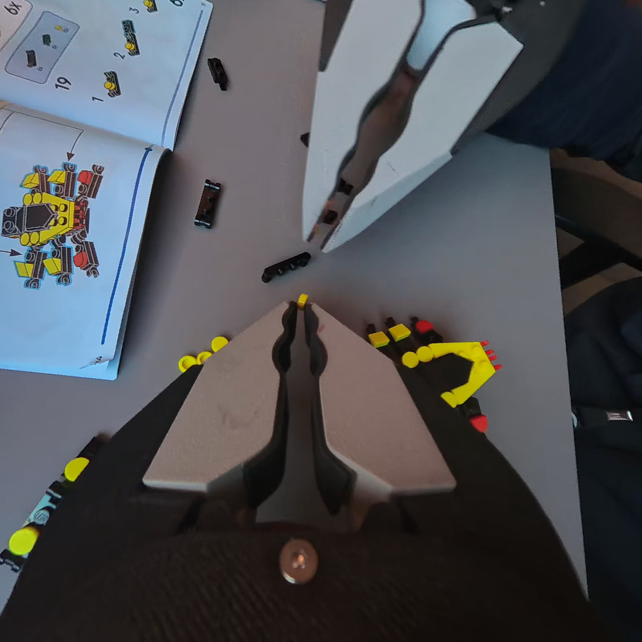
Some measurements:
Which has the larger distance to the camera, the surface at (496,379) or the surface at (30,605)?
The surface at (496,379)
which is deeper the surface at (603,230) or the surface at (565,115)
The surface at (603,230)
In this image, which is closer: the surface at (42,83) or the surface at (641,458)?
The surface at (42,83)
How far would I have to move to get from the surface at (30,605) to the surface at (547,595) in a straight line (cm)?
Approx. 7.8 cm
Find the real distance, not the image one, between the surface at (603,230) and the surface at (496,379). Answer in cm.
Approx. 31.9 cm
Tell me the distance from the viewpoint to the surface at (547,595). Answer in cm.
Approx. 5.0 cm
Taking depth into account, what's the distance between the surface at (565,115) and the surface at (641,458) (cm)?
Approx. 27.0 cm
